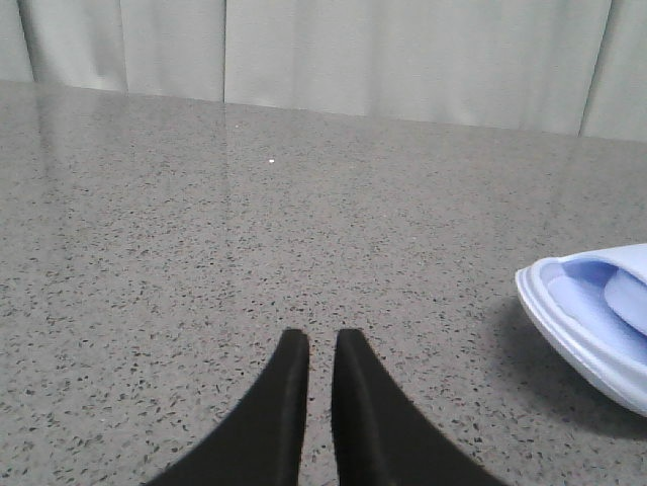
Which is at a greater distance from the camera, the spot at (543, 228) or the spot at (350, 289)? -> Probably the spot at (543, 228).
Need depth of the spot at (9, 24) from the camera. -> Looks like 23.4 inches.
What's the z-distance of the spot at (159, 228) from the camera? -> The depth is 12.7 inches.
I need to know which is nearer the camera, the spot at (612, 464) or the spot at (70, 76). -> The spot at (612, 464) is nearer the lens.
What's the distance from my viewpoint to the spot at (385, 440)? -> That's 2.8 inches.
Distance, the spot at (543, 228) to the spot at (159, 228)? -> Straight line: 10.8 inches.
